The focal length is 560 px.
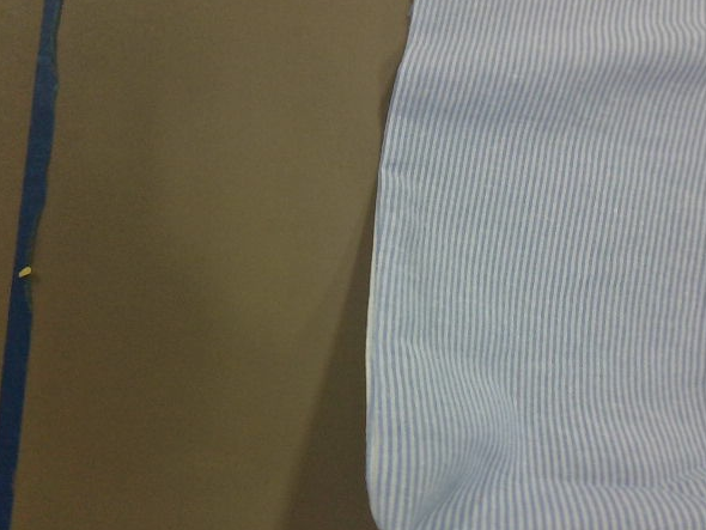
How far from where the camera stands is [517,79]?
0.708ft

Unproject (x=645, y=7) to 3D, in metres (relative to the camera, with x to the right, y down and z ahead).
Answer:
(0.114, -0.100, 0.217)

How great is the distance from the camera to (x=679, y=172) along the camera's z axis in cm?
21.3

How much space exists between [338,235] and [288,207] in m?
0.022

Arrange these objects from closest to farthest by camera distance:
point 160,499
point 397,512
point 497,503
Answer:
point 397,512
point 497,503
point 160,499

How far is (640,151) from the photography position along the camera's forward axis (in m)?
0.215

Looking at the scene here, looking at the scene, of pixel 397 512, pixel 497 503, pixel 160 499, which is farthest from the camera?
pixel 160 499

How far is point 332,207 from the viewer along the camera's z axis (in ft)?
0.707

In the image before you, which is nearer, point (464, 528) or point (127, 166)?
point (464, 528)

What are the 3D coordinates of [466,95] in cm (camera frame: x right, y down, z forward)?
(4.4, -6.6, 21.6)

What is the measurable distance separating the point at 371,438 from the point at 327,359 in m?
0.054

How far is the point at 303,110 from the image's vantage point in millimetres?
219

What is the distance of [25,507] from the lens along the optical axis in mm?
210

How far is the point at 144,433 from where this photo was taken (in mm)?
211

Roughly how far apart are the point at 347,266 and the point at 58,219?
0.114m

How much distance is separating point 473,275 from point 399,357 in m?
0.044

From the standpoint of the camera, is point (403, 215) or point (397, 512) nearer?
point (397, 512)

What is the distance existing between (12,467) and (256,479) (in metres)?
0.094

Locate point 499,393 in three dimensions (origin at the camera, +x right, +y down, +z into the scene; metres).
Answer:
(0.054, 0.048, 0.206)

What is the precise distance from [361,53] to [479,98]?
0.049m

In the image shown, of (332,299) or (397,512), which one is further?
(332,299)

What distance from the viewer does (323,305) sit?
213 mm

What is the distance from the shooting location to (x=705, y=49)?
0.215m
